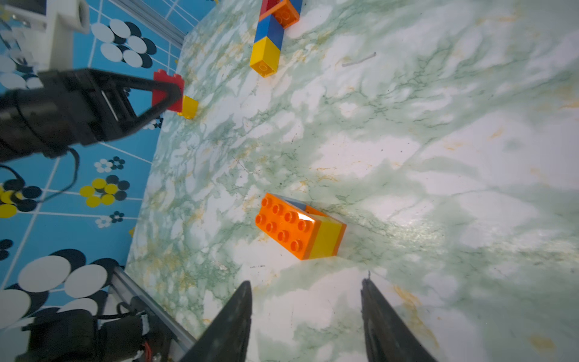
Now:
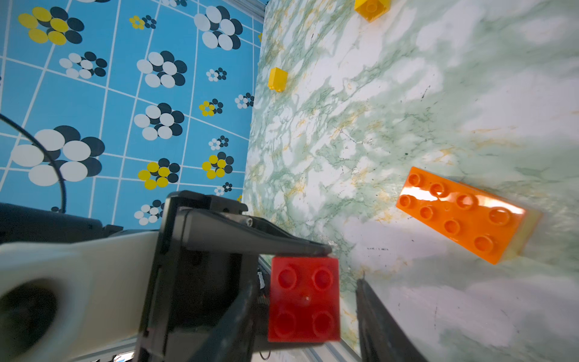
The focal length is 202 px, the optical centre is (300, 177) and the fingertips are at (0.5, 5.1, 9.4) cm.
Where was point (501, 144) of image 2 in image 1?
[330, 179]
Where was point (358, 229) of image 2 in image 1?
[245, 250]
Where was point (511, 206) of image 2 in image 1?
[310, 218]
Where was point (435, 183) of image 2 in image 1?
[275, 205]
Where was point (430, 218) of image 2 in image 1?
[271, 231]
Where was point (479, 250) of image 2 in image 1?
[293, 251]
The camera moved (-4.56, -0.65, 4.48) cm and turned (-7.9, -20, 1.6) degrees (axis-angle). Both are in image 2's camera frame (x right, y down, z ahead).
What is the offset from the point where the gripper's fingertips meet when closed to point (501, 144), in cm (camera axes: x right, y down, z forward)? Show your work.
In image 1: (330, 179)
Lens distortion: small
Without the rotation = (330, 179) rotated by (7.9, 20, -1.6) degrees = (410, 147)
Disparity in x = 410 − 501 = -91 px
Pixels from centre = 410 − 300 = 110 px
Depth = (focal length × move right − pixels from centre × move ahead) / disparity = (202 × (-4.56) − 110 × 4.48) / (-91) = (-921.12 − 492.8) / (-91) = -1413.92 / (-91) = 15.5 cm
Right of the camera ≈ 15.5 cm
Down from the camera ≈ -2.3 cm
Offset = (right, down, depth) − fingertips = (15.5, -2.3, 15.5) − (0.5, 5.1, 9.4) = (15.0, -7.4, 6.1) cm
Would closing now pinch that exact spot? no
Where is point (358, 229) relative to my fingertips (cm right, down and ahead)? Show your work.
In image 1: (245, 250)
Lens distortion: small
Without the rotation = (245, 250) rotated by (7.9, 20, -1.6) degrees = (319, 218)
Disparity in x = 319 − 358 = -39 px
Pixels from centre = 319 − 300 = 19 px
Depth = (focal length × move right − pixels from centre × move ahead) / disparity = (202 × (-4.56) − 19 × 4.48) / (-39) = (-921.12 − 85.12) / (-39) = -1006.24 / (-39) = 25.8 cm
Right of the camera ≈ 7.4 cm
Down from the camera ≈ 6.2 cm
Offset = (right, down, depth) − fingertips = (7.4, 6.2, 25.8) − (0.5, 5.1, 9.4) = (6.9, 1.1, 16.4) cm
Would closing now pinch that exact spot? no
